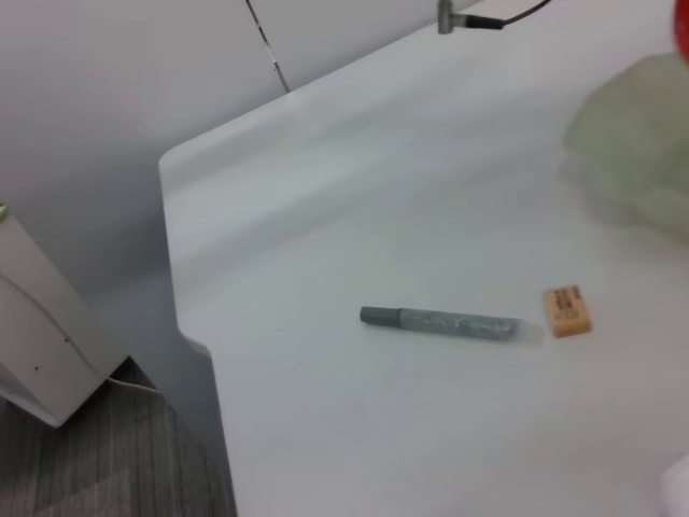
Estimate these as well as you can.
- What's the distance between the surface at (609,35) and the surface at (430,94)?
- 19.6 cm.
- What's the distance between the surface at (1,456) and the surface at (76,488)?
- 33.3 cm.
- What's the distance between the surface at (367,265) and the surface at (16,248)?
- 124.5 cm.
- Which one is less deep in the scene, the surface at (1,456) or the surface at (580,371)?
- The surface at (580,371).
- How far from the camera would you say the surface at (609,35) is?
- 69.7 cm.
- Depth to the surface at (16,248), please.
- 150.3 cm.
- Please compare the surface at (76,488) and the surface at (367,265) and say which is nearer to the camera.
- The surface at (367,265).
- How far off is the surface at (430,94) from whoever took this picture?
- 73.6 cm.
